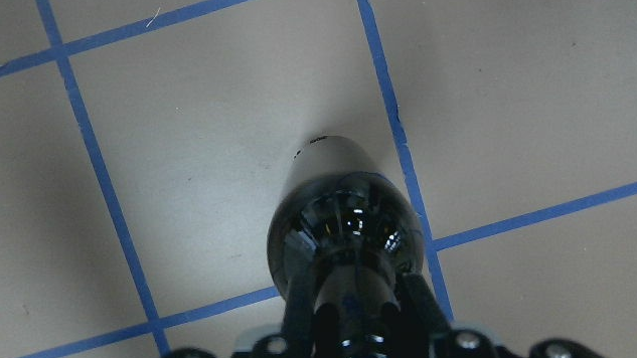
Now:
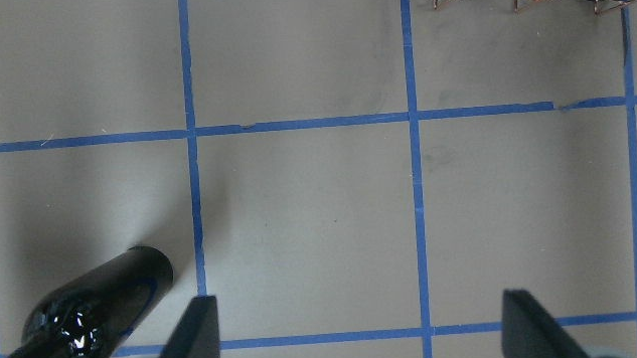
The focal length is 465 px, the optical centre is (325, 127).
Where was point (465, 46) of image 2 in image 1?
out of view
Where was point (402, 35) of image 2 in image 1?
out of view
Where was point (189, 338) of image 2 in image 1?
on the gripper
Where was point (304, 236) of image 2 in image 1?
[537, 75]
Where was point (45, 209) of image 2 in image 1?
[174, 115]
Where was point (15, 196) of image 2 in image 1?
[128, 106]
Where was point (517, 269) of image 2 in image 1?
out of view
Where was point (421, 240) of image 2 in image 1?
out of view
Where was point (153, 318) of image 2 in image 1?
hidden
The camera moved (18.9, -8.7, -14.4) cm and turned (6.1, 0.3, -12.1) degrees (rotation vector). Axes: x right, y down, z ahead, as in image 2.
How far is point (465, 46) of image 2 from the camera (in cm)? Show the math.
In image 1: out of view, so can't triangulate
Depth by eye ≈ 50.7 cm
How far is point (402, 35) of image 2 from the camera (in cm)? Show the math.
In image 1: out of view, so can't triangulate
Depth by eye ≈ 50.8 cm
